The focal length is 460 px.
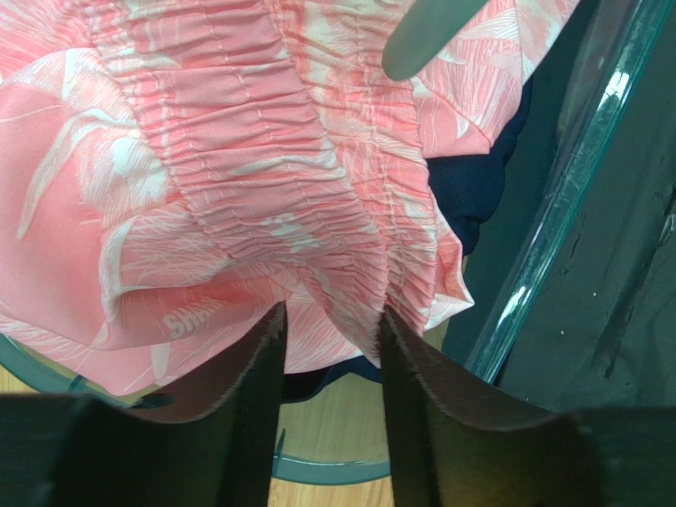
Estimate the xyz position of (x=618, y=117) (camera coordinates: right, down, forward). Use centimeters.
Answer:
(10.7, -5.2, 17.3)

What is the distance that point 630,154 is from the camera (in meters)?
0.252

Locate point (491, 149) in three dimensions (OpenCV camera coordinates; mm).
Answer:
(68, -46, 203)

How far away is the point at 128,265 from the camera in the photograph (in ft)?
0.389

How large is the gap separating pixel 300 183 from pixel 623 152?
0.737 ft

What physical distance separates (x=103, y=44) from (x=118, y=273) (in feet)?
0.181

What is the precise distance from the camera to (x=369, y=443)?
21.3 cm

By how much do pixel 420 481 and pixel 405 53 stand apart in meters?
0.094

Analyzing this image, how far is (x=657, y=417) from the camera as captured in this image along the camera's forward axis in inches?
1.30

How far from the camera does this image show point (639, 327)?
0.882ft

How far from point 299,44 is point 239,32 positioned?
0.073 feet

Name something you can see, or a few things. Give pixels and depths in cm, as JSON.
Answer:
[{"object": "shorts", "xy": [227, 179], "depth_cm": 10.7}]

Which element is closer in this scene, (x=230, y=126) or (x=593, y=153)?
(x=230, y=126)

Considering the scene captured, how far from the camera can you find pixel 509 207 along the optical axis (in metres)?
0.209

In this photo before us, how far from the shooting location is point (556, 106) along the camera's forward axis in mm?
197

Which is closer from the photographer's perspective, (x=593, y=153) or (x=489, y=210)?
(x=593, y=153)

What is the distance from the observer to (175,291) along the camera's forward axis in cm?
13.2

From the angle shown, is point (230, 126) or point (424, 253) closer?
point (230, 126)
